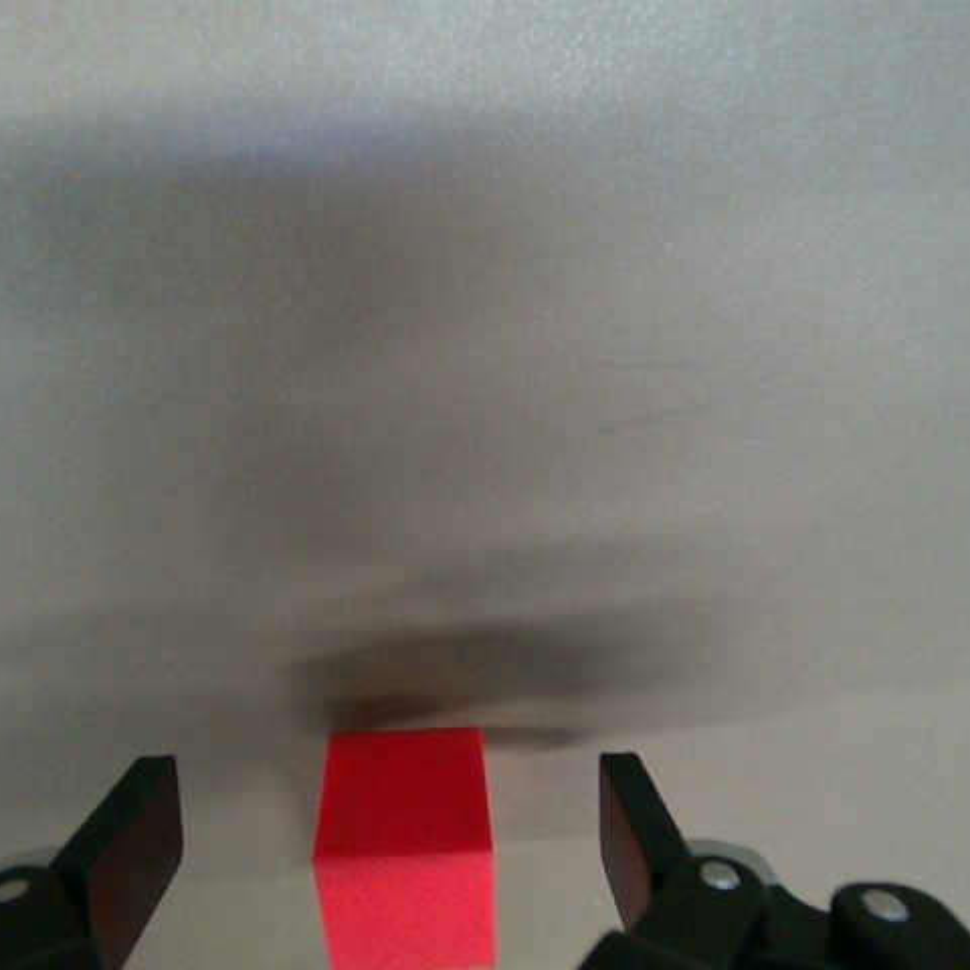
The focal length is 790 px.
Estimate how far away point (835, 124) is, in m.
0.13
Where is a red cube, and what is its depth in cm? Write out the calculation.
Location: (403, 837)
Opposite edges: (313, 855), (491, 847)
Size in the image = sqrt((491 - 313)**2 + (855 - 847)**2) = 178 px
Actual size ~ 3.4 cm
Depth = focal length * actual size / size in the image = 790 * 3.4 / 178 = 15.1 cm
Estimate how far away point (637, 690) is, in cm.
17.5
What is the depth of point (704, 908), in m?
0.10
